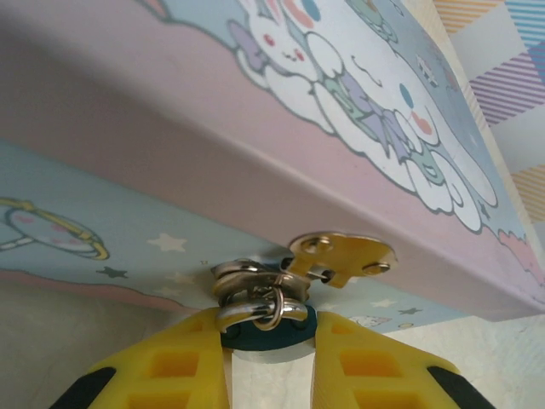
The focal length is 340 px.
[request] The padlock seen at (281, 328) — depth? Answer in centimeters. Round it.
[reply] 9cm from the camera.
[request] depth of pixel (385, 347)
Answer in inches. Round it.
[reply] Pixel (385, 347) sits about 3in away.
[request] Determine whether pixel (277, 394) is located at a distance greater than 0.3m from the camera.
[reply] no
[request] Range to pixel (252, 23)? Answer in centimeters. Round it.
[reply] Around 6cm.
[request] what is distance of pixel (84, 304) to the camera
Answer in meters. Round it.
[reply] It's 0.10m away.
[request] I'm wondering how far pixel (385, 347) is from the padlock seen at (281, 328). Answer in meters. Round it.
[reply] They're about 0.03m apart.
